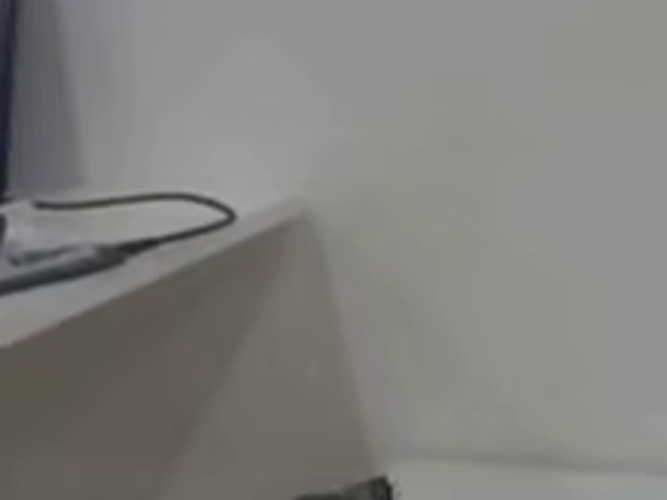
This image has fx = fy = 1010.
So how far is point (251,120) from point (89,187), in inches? about 6 in
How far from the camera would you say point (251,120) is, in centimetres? about 79 cm
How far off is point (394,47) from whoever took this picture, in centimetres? about 73 cm
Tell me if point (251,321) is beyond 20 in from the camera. yes
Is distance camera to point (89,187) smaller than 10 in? no
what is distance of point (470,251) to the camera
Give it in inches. about 29 in
